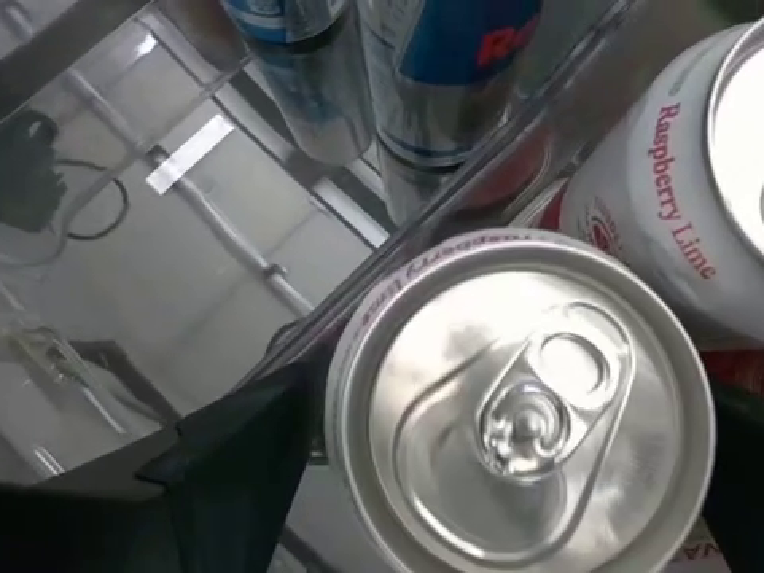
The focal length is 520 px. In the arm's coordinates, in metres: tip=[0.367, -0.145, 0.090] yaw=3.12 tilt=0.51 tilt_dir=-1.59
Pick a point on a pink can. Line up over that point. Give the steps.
Pink can: pixel (522, 405)
Where the gripper would land: (490, 378)
Error right in the image ≈ 0.001 m
Error up in the image ≈ -0.003 m
Image right, in the arm's axes = (cos(yaw), sin(yaw)) = (cos(3.12), sin(3.12)) = (-1.000, 0.022)
Image up, in the arm's axes = (-sin(yaw), cos(yaw)) = (-0.022, -1.000)
Move = error right × image right + error up × image up = 0.001 × (-1.000, 0.022) + (-0.003) × (-0.022, -1.000) = (-0.001, 0.003) m
Goal = tip + move = (0.367, -0.145) + (-0.001, 0.003) = (0.366, -0.142) m
Distance to move = √((-0.001)² + 0.003²) = 0.003 m
Lined up before moving (within 0.02 m)? 0.003 < 0.02, so yes
